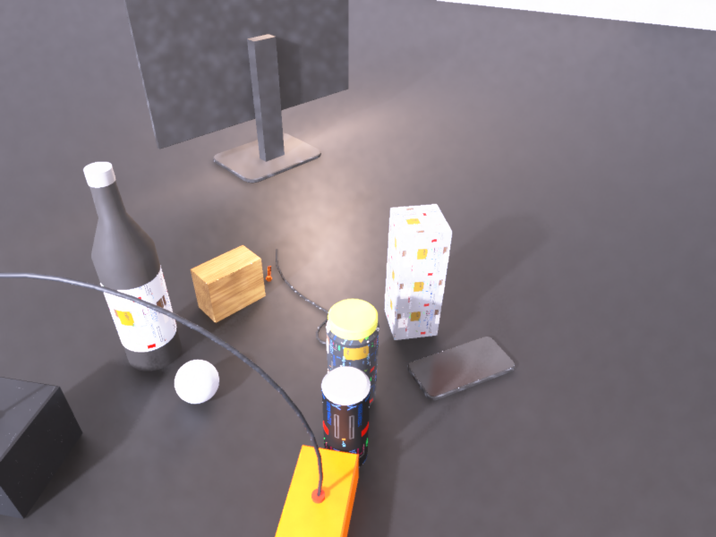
- more remote of the block @ (228, 283) and the spot at (674, 476): The block @ (228, 283).
- distance to the ball @ (197, 381) minus distance to the can @ (346, 411): 4.6 inches.
- the spot at (652, 200) vs the spot at (499, 388) depth delta: 16.4 inches.
- the spot at (340, 19)-the spot at (208, 370) closer to camera: The spot at (208, 370).
- the monitor @ (239, 72) camera depth: 44.9 inches.
- 3D dist the block @ (228, 283) to the monitor @ (239, 72): 21.3 inches.
- the spot at (575, 225) compared to the spot at (577, 60), nearer: The spot at (575, 225).
